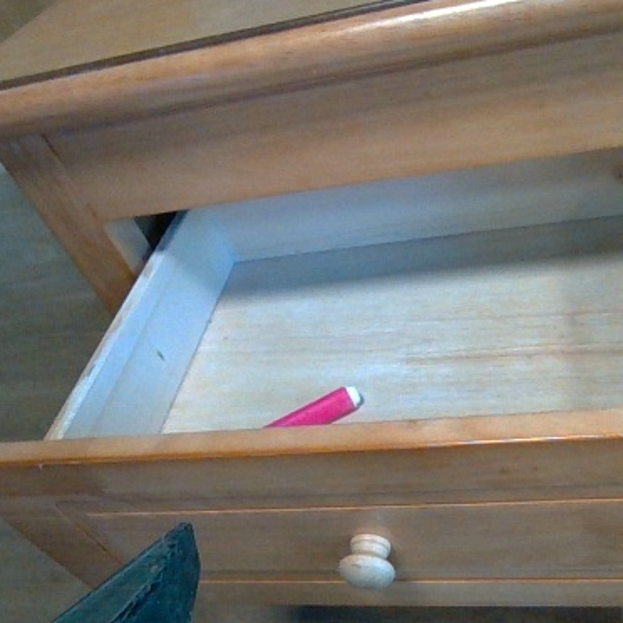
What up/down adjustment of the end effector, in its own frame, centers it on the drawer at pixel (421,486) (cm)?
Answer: down by 9.7 cm
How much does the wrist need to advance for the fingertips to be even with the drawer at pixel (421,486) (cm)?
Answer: 13.7 cm
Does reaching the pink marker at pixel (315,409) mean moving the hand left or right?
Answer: left
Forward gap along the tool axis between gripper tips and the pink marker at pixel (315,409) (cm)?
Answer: 26.9 cm
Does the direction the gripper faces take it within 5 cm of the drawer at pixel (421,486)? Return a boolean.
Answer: false
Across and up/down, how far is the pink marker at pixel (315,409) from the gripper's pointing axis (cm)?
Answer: left by 6.3 cm and down by 14.2 cm
